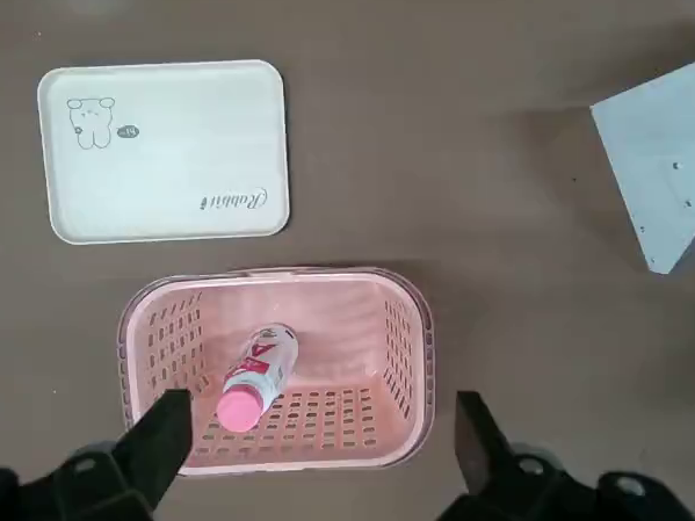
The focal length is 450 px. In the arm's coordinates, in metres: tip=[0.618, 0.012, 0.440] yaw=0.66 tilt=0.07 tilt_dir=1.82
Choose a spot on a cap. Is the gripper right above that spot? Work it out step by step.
Cap: at (240, 404)
Going straight down, the gripper lands at: (339, 269)
Error right in the image ~ -0.085 m
Error up in the image ~ -0.098 m
Image right, in the arm's axes = (cos(yaw), sin(yaw)) = (cos(0.66), sin(0.66)) = (0.790, 0.613)
Image up, in the arm's axes = (-sin(yaw), cos(yaw)) = (-0.613, 0.790)
Move = error right * image right + error up * image up = -0.085 * (0.790, 0.613) + (-0.098) * (-0.613, 0.790) = (-0.007, -0.130) m
New position = tip + move = (0.618, 0.012) + (-0.007, -0.130) = (0.611, -0.118) m
Distance to move = sqrt((-0.007)**2 + (-0.130)**2) = 0.130 m
Lined up (within 0.02 m)? 0.130 >= 0.02, so no
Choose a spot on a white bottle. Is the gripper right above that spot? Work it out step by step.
White bottle: at (256, 378)
Going straight down, the gripper lands at: (339, 269)
Error right in the image ~ -0.076 m
Error up in the image ~ -0.085 m
Image right, in the arm's axes = (cos(yaw), sin(yaw)) = (cos(0.66), sin(0.66)) = (0.790, 0.613)
Image up, in the arm's axes = (-sin(yaw), cos(yaw)) = (-0.613, 0.790)
Move = error right * image right + error up * image up = -0.076 * (0.790, 0.613) + (-0.085) * (-0.613, 0.790) = (-0.008, -0.114) m
New position = tip + move = (0.618, 0.012) + (-0.008, -0.114) = (0.610, -0.102) m
Distance to move = sqrt((-0.008)**2 + (-0.114)**2) = 0.114 m
Lined up (within 0.02 m)? 0.114 >= 0.02, so no
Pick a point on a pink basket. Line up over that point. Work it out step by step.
Pink basket: at (354, 407)
Going straight down, the gripper lands at: (339, 269)
Error right in the image ~ 0.018 m
Error up in the image ~ -0.161 m
Image right, in the arm's axes = (cos(yaw), sin(yaw)) = (cos(0.66), sin(0.66)) = (0.790, 0.613)
Image up, in the arm's axes = (-sin(yaw), cos(yaw)) = (-0.613, 0.790)
Move = error right * image right + error up * image up = 0.018 * (0.790, 0.613) + (-0.161) * (-0.613, 0.790) = (0.113, -0.116) m
New position = tip + move = (0.618, 0.012) + (0.113, -0.116) = (0.731, -0.104) m
Distance to move = sqrt(0.113**2 + (-0.116)**2) = 0.162 m
Lined up already (within 0.02 m)? 0.162 >= 0.02, so no
